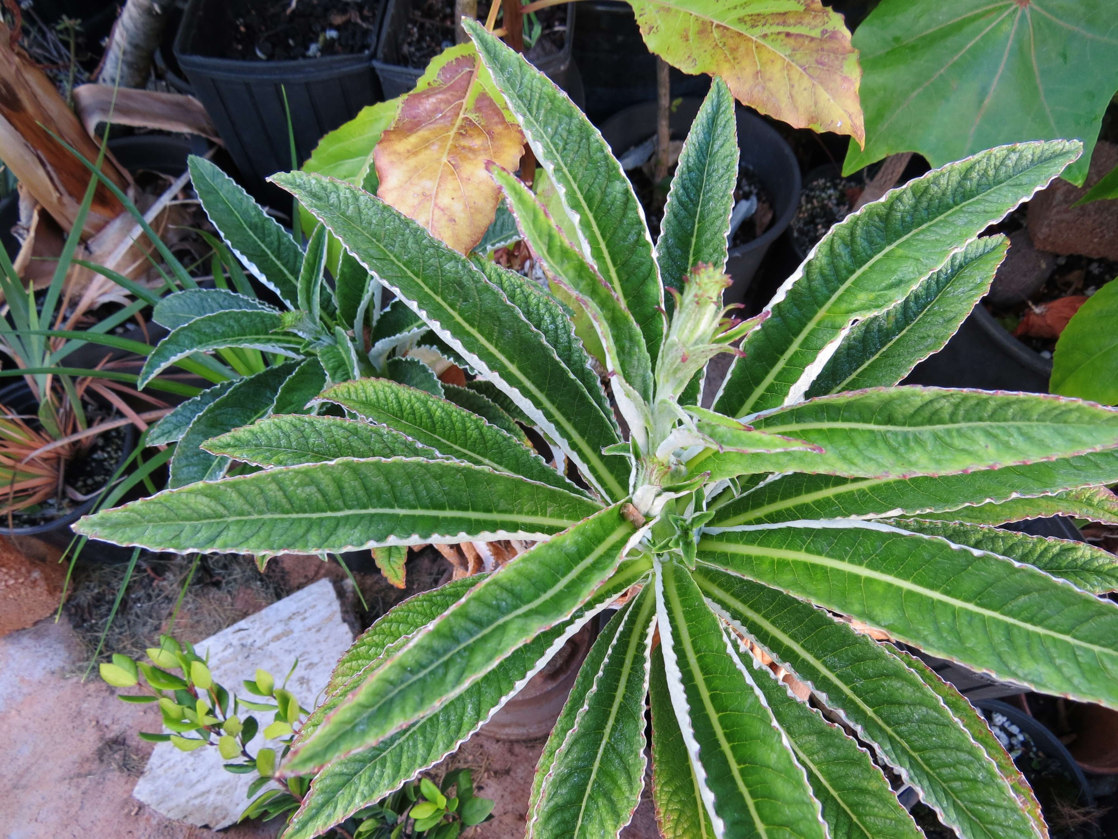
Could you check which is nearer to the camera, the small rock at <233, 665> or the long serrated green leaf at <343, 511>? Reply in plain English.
The long serrated green leaf is the nearer one.
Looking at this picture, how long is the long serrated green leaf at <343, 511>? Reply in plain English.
I make the long serrated green leaf at <343, 511> about 6.7 inches.
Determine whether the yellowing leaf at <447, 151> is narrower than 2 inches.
No.
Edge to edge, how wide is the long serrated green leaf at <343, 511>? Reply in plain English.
The long serrated green leaf at <343, 511>: about 1.2 inches.
